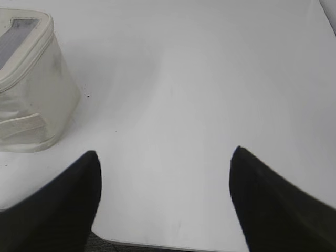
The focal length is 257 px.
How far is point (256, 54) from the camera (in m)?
0.486
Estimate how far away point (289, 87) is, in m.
0.436
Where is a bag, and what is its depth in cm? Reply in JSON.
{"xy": [31, 89], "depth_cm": 29.6}
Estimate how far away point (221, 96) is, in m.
0.426
